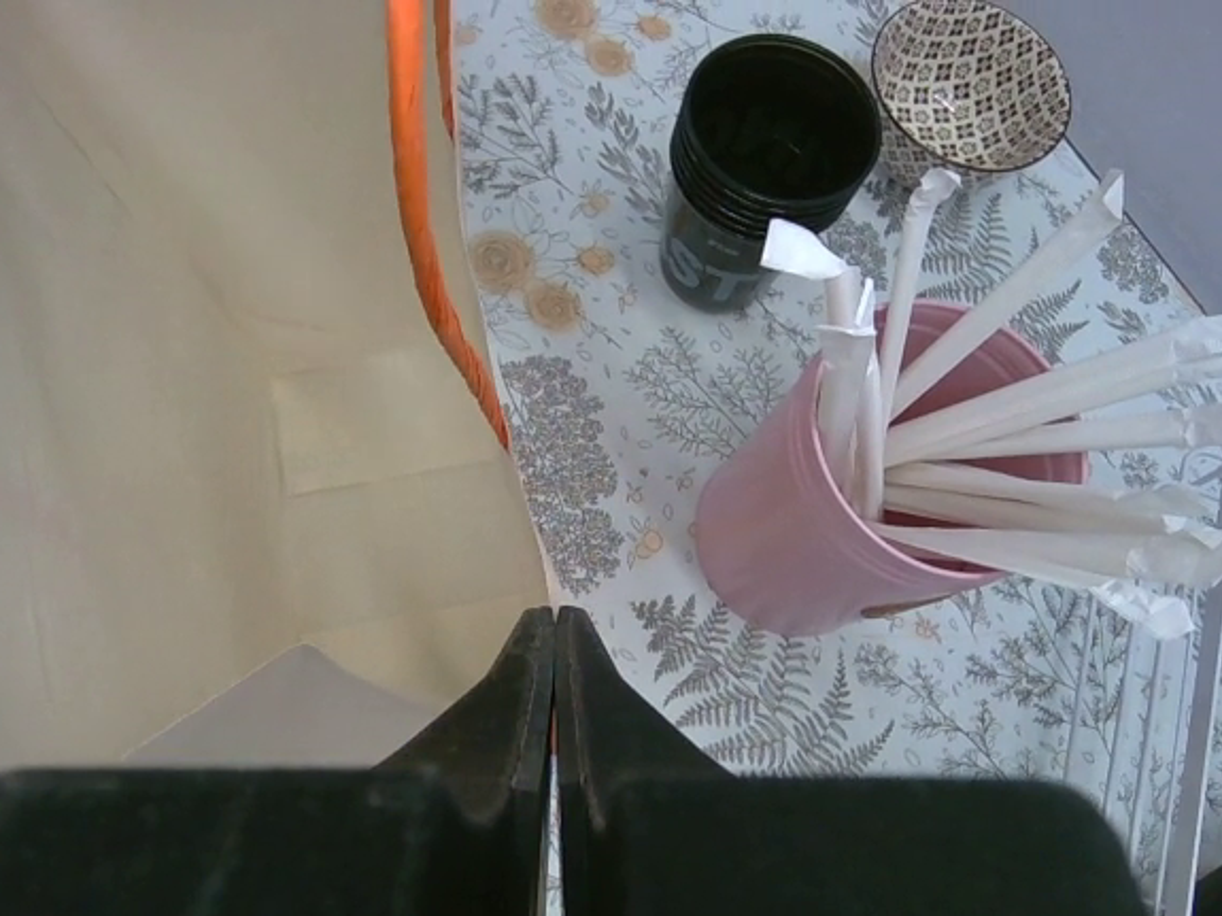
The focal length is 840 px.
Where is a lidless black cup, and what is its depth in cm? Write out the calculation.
Position in the image: (778, 122)
Endpoints: (719, 310), (808, 44)
Span in pixels = √((808 - 719)² + (310 - 44)²) = 280 px
Actual span ≈ 13.0 cm
Depth = focal length · actual span / span in pixels = 840 · 13.0 / 280 = 39.0 cm
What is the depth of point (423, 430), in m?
0.41
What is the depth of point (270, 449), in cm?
38.2
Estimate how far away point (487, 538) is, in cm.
40.7
